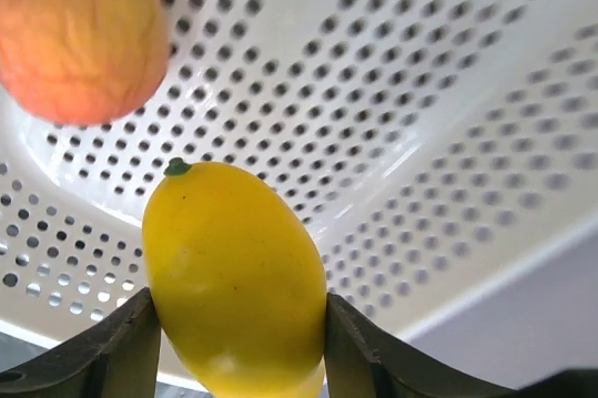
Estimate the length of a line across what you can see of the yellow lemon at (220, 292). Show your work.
Physical size ≈ 5.2 cm
Edge pixels: (151, 292), (325, 292)
Apparent size = 325 − 151 = 174 px
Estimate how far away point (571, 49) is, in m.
0.184
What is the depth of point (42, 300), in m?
0.223
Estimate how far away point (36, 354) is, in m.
0.383
